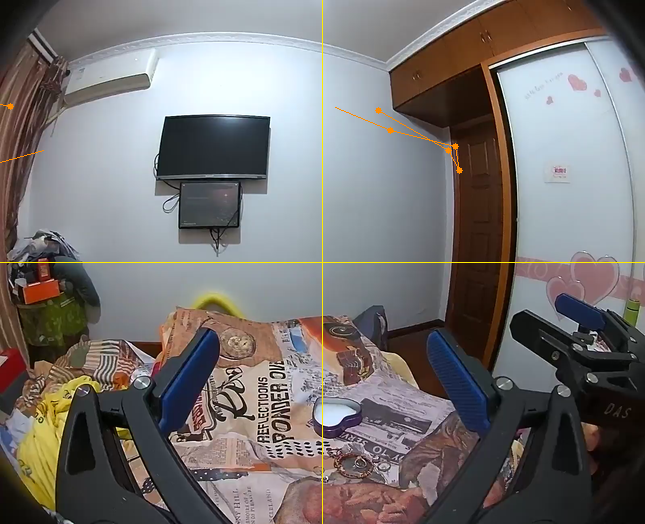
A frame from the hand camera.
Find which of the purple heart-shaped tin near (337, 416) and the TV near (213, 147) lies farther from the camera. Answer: The TV
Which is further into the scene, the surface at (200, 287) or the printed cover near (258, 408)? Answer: The surface at (200, 287)
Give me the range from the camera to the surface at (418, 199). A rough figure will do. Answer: Approx. 2.0 metres
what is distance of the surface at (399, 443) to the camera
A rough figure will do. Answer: Approx. 0.3 metres
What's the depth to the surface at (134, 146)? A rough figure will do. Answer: Approx. 1.2 metres
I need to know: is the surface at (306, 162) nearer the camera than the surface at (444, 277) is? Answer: Yes
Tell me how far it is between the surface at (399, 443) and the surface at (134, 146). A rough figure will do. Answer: Approx. 2.0 metres
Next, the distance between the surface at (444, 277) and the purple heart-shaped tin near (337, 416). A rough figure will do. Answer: Approx. 2.2 metres
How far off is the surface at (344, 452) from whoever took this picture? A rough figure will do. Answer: Approx. 0.3 metres
